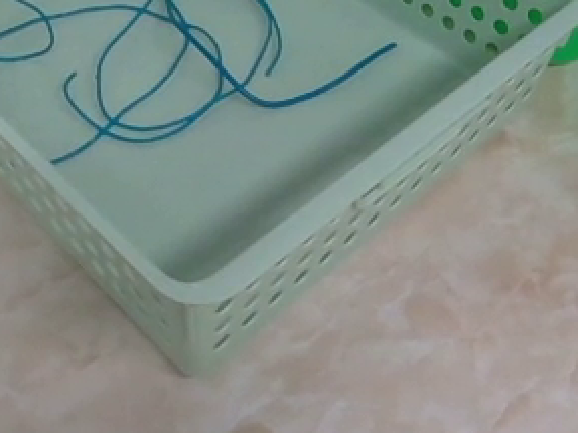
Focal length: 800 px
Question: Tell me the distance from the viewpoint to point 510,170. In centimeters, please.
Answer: It's about 40.2 cm away.

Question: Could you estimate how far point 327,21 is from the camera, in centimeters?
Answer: Somewhere near 45.9 cm.

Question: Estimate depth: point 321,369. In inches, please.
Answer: Point 321,369 sits about 12.9 in away.

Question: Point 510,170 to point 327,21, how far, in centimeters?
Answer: The distance is about 13.9 cm.

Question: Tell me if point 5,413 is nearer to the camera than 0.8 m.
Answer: Yes.

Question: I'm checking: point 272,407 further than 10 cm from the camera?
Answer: Yes.

